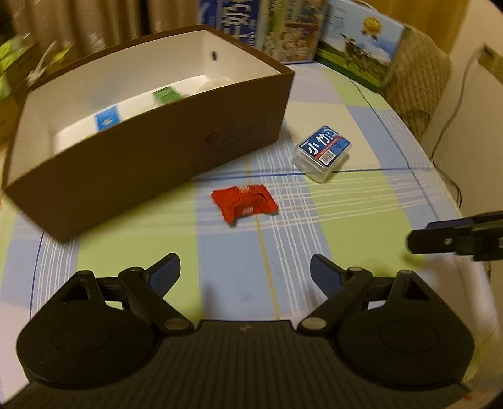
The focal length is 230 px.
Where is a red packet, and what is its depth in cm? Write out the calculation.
Location: (236, 202)
Endpoints: (219, 207), (270, 194)
Size in the image = sqrt((270 - 219)^2 + (207 - 194)^2) = 53 px
True size ≈ 6.4 cm
Depth = focal length * true size / size in the image = 230 * 6.4 / 53 = 27.8 cm
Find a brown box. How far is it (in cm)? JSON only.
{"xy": [70, 181], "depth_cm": 17.6}
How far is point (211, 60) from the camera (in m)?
0.39
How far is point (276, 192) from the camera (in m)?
0.30
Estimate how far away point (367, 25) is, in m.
0.38
